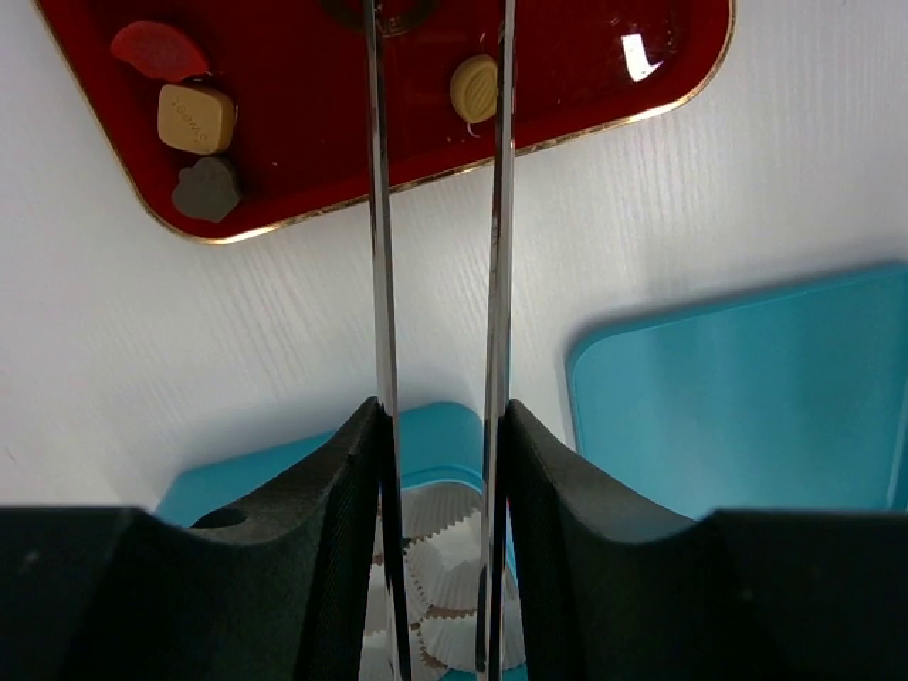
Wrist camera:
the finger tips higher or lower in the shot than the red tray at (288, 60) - Lower.
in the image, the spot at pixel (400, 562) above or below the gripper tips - Below.
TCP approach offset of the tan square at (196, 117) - 125 mm.
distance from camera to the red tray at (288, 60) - 218 mm.
